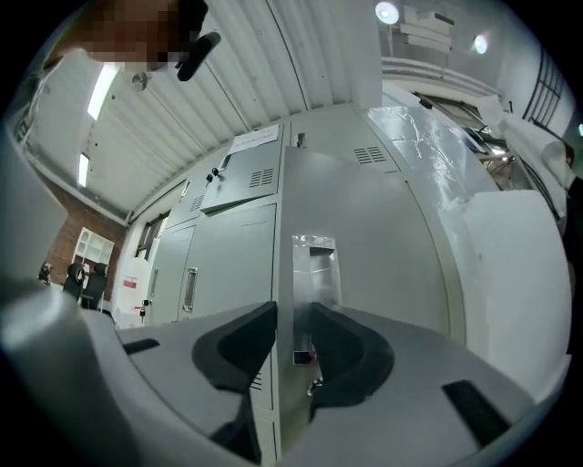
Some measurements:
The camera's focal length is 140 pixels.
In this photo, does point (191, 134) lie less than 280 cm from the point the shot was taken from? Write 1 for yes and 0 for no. 1
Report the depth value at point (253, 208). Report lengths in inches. 13.0 in.
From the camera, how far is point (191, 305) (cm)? 26.7 cm.
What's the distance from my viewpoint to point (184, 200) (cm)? 52.0 cm.
